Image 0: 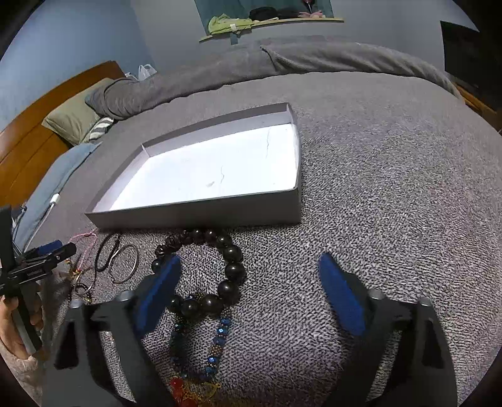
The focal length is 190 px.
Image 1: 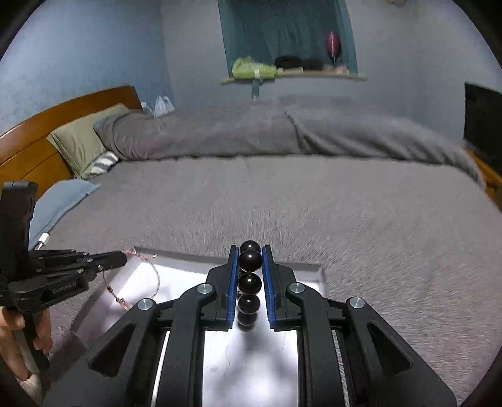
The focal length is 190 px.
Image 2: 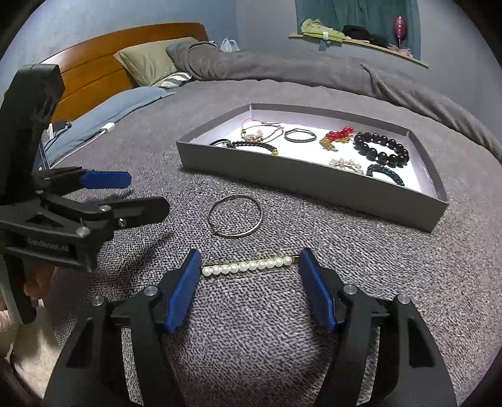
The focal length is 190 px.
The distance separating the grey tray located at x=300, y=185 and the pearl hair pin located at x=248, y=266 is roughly 8.6 centimetres.
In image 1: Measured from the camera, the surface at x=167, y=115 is 115.4 centimetres away.
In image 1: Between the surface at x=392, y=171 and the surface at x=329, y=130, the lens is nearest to the surface at x=392, y=171.
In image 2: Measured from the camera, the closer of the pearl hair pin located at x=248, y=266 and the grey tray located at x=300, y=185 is the pearl hair pin.
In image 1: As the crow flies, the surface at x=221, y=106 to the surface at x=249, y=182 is 82.3 centimetres.
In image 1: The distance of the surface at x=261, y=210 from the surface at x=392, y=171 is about 37.7 centimetres.
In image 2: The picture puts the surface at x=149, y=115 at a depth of 49.9 centimetres.
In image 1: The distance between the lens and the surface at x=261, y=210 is 36.4 centimetres.
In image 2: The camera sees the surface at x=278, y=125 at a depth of 31.2 centimetres.
